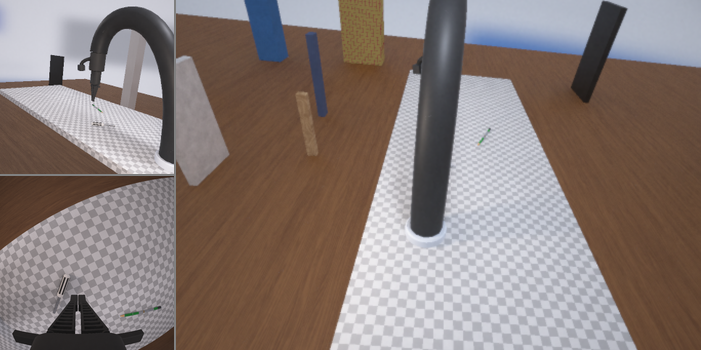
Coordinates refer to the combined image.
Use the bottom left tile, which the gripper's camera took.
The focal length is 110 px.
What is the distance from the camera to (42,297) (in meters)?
0.231

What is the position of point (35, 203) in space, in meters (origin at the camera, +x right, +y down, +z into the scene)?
(-0.475, -0.567, 0.852)

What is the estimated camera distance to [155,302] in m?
0.257

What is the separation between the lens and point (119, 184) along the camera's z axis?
0.875 m

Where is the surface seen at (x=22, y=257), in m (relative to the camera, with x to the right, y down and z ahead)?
(-0.141, -0.012, 0.214)

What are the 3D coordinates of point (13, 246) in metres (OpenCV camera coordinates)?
(-0.166, -0.039, 0.208)

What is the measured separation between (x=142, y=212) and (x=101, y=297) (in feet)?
0.716

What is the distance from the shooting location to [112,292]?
0.240 metres

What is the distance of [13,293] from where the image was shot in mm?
226

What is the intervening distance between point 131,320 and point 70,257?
0.235m

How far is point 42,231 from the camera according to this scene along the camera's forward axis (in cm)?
20.8

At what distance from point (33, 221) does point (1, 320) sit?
88.6 centimetres

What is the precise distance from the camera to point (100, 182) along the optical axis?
2.834ft

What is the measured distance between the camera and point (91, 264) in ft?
0.744

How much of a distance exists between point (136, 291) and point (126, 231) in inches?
5.64

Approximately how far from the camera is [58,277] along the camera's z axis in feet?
0.742

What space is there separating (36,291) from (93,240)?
17.0cm
